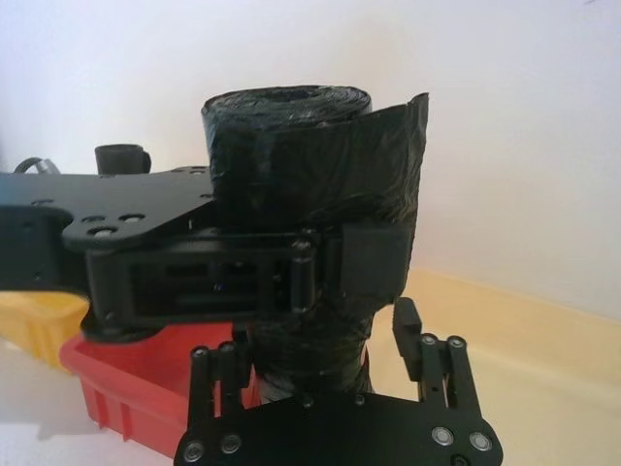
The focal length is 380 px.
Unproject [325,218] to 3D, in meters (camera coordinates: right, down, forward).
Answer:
(0.003, -0.003, 0.093)

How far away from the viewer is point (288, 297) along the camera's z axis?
98 millimetres

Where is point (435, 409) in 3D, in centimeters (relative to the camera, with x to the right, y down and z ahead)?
(3.5, 5.0, 10.7)

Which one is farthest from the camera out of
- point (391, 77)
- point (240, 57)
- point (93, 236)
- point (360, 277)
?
point (240, 57)

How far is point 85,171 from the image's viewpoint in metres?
0.656

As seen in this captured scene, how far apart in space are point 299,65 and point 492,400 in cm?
40.4

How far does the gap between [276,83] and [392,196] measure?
408 mm

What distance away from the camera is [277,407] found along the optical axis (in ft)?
0.364

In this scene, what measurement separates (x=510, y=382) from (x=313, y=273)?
1.201 feet

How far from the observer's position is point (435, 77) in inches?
15.14

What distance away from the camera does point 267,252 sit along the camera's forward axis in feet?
0.269

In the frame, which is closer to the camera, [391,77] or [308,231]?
[308,231]

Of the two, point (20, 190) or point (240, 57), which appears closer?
point (20, 190)

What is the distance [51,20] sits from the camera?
1.854 ft

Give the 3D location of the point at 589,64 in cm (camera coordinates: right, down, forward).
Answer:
(24.0, -14.6, 32.7)

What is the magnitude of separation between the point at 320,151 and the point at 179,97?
1.662ft

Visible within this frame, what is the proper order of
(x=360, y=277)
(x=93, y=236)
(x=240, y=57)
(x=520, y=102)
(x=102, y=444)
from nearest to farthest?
(x=93, y=236) → (x=360, y=277) → (x=102, y=444) → (x=520, y=102) → (x=240, y=57)

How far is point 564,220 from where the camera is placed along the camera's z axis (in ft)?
1.246

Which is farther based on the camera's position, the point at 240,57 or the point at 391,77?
the point at 240,57

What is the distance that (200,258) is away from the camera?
0.080 meters

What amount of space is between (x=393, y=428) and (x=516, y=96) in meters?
0.360

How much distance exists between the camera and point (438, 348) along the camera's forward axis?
0.488 feet

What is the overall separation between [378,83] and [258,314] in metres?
0.377
